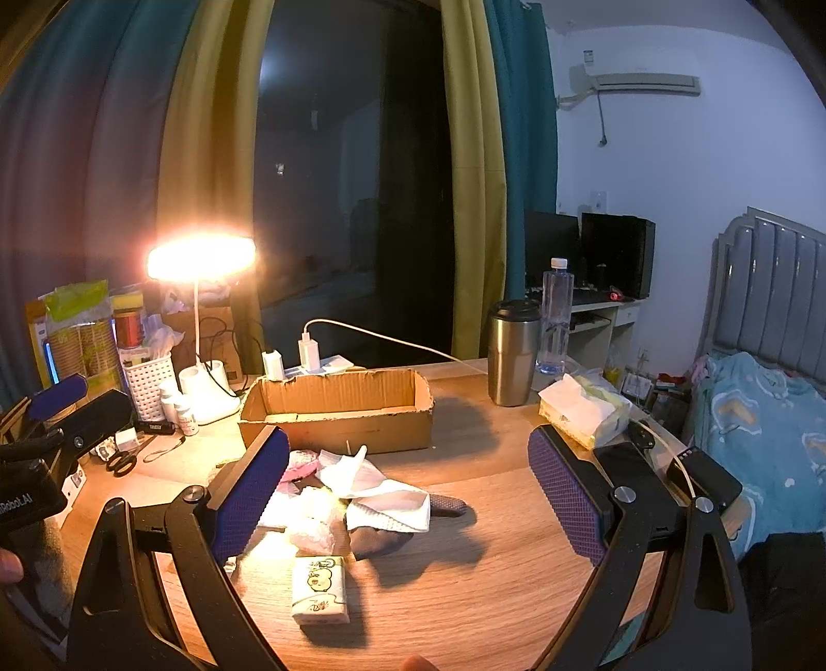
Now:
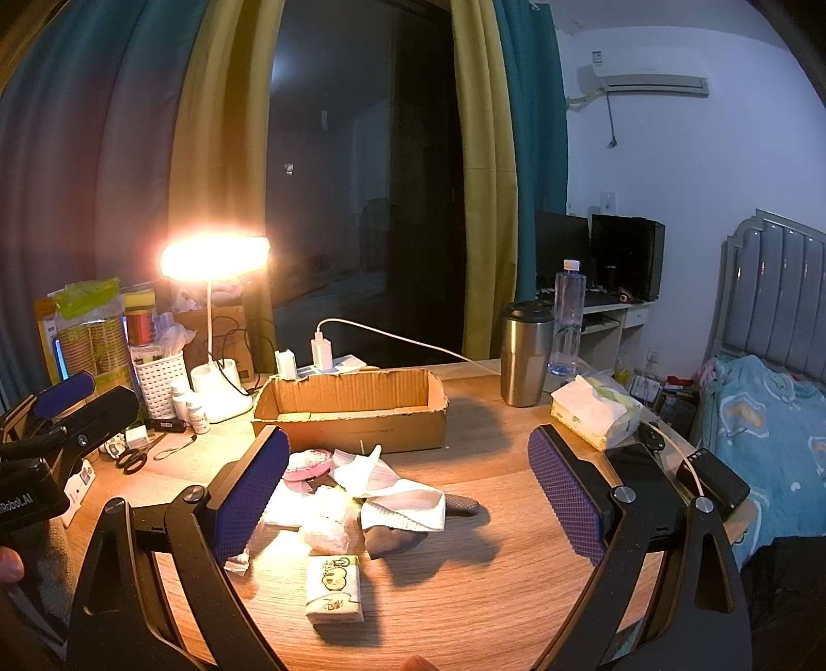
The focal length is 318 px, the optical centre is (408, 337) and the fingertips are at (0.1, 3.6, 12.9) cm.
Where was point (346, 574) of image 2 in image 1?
[331, 575]
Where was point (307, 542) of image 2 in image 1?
[294, 543]
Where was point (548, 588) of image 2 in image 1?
[536, 589]
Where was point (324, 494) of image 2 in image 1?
[310, 495]
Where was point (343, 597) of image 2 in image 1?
[328, 598]
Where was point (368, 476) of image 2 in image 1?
[354, 477]
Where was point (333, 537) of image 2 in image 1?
[318, 537]
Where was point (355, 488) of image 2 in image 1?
[341, 489]
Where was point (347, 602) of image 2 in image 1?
[332, 603]
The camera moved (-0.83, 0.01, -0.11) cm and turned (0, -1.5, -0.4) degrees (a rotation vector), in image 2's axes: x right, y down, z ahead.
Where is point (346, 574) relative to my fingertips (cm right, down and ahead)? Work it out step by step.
In image 1: (331, 575)
Lens distortion: too large to triangulate
Depth ≈ 21.3 cm
Right of the camera ≈ -5.3 cm
Down from the camera ≈ 20.3 cm
From the fingertips = (right, down, depth) - fingertips = (-5.3, 20.3, 21.3) - (0.1, 3.6, 12.9) = (-5.4, 16.7, 8.4) cm
Between the fingers? no
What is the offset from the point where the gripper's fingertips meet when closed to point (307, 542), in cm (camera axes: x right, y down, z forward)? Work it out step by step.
In image 1: (294, 543)
Lens distortion: too large to triangulate
Depth ≈ 25.1 cm
Right of the camera ≈ -9.8 cm
Down from the camera ≈ 20.0 cm
From the fingertips = (right, down, depth) - fingertips = (-9.8, 20.0, 25.1) - (0.1, 3.6, 12.9) = (-9.9, 16.4, 12.2) cm
Between the fingers? no
